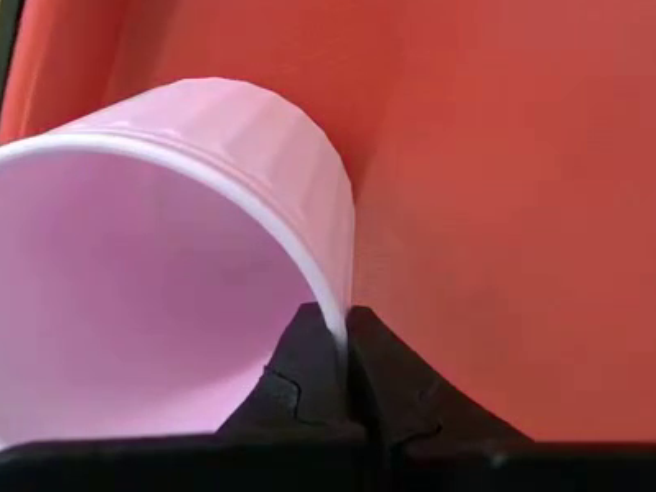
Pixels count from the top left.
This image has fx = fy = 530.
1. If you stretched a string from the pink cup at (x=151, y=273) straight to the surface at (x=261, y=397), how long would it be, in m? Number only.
0.094
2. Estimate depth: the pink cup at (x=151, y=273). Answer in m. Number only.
0.151
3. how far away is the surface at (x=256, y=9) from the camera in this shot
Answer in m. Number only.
0.166
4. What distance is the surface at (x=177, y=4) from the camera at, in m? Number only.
0.168
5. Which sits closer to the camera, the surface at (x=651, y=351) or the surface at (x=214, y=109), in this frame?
surface at (x=214, y=109)
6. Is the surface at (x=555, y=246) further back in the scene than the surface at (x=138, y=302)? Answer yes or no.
yes
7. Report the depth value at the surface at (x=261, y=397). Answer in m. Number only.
0.068
